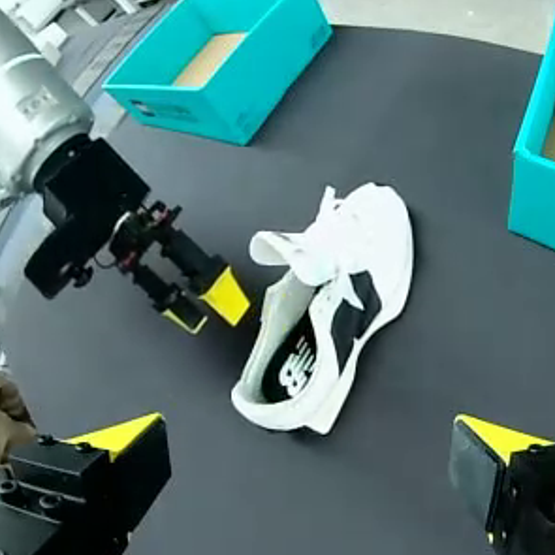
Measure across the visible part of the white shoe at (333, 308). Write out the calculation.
True span ≈ 14.0 cm
Edges: (264, 300), (395, 316)
Apparent span = √((395 - 264)² + (316 - 300)²) = 132 px
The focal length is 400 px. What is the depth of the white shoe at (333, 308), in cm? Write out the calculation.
Distance = focal length · true span / apparent span = 400 · 14.0 / 132 = 42.4 cm
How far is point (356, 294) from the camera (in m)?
0.389
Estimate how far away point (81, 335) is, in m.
0.628
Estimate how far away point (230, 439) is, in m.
0.451
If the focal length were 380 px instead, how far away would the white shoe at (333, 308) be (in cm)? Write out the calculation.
Distance = focal length · true span / apparent span = 380 · 14.0 / 132 = 40.3 cm
